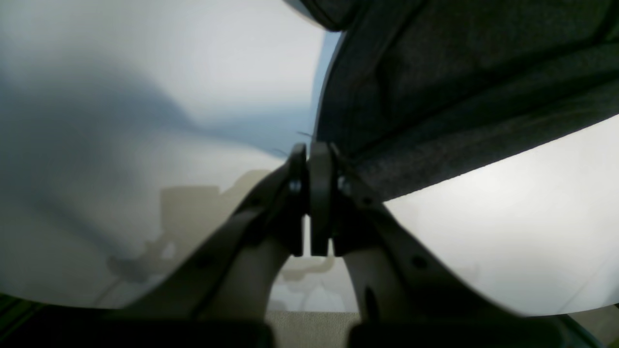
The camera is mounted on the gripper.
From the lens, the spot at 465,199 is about 22.0 centimetres away.
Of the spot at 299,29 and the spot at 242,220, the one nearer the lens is the spot at 242,220.
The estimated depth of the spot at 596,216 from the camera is 21.8 centimetres.
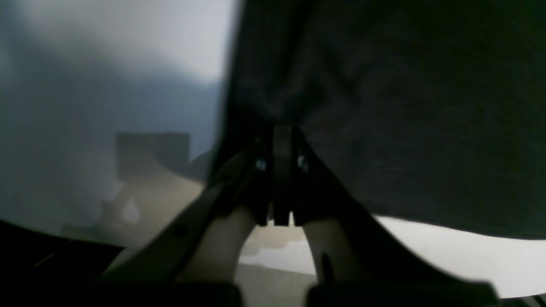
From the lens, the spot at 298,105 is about 13.5 centimetres away.
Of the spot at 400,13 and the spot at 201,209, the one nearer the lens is the spot at 201,209.
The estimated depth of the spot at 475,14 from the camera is 13.1 centimetres.
